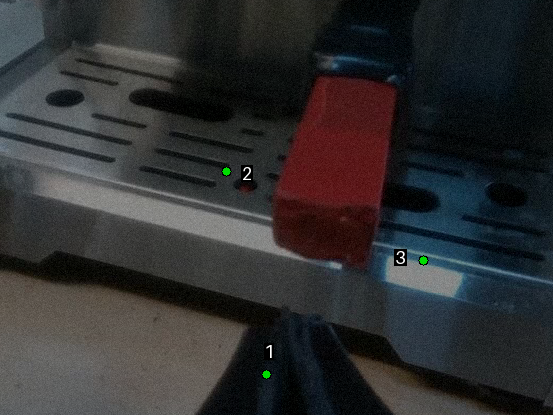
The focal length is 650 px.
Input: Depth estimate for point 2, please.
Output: 298 millimetres
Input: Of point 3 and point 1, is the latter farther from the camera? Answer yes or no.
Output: No
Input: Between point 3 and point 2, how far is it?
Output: 98 millimetres
